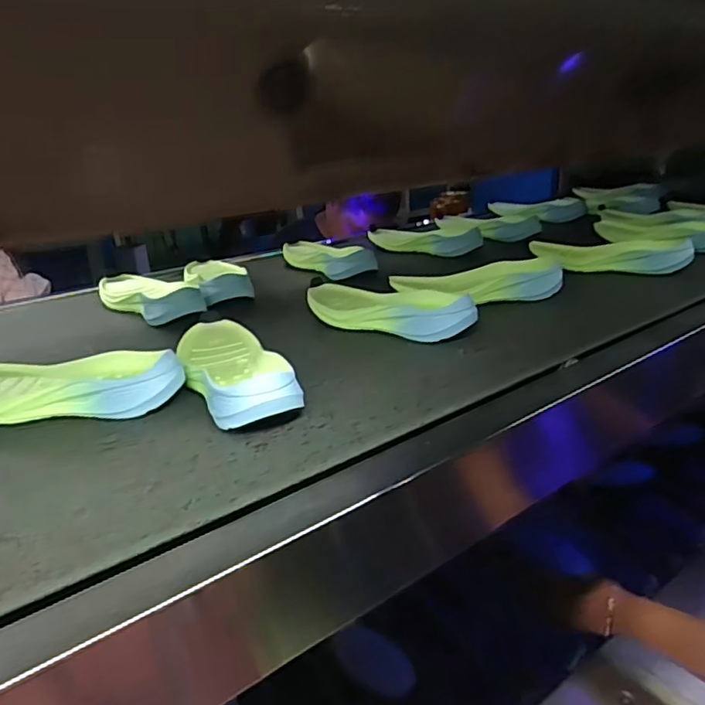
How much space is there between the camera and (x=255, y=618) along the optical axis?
2.418ft

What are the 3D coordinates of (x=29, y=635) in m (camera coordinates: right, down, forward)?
(-0.173, 0.152, 0.312)

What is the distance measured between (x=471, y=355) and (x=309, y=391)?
0.189 m

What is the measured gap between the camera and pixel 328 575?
2.505 feet

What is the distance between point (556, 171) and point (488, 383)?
4.685 ft

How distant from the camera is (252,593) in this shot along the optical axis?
746 mm

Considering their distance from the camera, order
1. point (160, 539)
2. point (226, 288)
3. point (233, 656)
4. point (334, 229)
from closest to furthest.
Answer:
point (160, 539)
point (233, 656)
point (226, 288)
point (334, 229)

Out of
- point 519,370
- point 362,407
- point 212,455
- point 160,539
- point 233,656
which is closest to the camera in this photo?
point 160,539

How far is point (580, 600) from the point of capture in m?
0.770

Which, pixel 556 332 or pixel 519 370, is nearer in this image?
pixel 519 370

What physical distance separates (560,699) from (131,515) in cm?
59.3

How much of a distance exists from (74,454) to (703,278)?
100.4 cm

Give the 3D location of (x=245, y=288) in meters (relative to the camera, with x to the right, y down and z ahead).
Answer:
(-0.160, -0.095, 0.869)

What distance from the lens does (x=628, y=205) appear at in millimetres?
1367

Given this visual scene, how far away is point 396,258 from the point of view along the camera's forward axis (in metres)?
1.165

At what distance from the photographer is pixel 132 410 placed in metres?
0.540

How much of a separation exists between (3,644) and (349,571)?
1.685ft

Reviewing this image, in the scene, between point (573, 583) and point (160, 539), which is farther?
point (573, 583)

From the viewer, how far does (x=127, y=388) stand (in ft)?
1.800

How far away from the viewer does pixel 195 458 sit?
0.470 meters

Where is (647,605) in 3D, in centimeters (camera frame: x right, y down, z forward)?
(35.5, 30.5, 70.0)

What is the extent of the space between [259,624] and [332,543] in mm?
133
